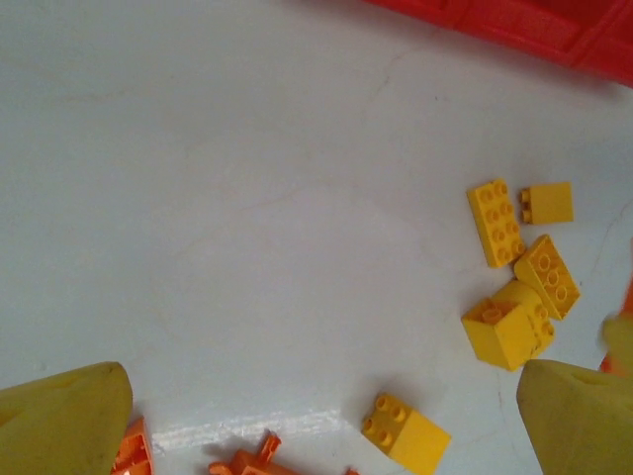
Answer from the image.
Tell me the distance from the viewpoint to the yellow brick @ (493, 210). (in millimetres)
289
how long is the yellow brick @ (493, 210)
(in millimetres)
62
